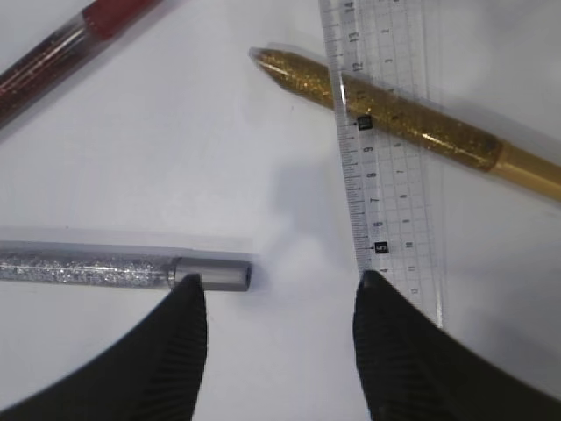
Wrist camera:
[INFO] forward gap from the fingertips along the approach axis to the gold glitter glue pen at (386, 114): 2 in
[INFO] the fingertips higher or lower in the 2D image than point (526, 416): Higher
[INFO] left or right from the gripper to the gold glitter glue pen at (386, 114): Right
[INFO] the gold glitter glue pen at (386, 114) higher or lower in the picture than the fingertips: Higher
